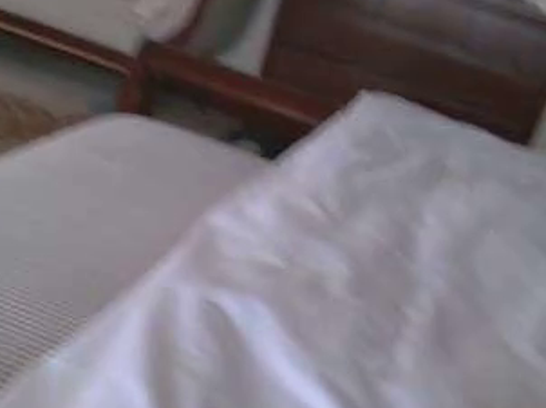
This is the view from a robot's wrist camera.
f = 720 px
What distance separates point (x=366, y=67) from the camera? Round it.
290 cm

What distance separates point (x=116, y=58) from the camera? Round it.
285 cm

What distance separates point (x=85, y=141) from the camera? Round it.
130 cm

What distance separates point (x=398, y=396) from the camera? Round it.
47 cm

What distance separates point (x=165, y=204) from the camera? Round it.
114 cm

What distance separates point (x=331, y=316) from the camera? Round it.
54 cm

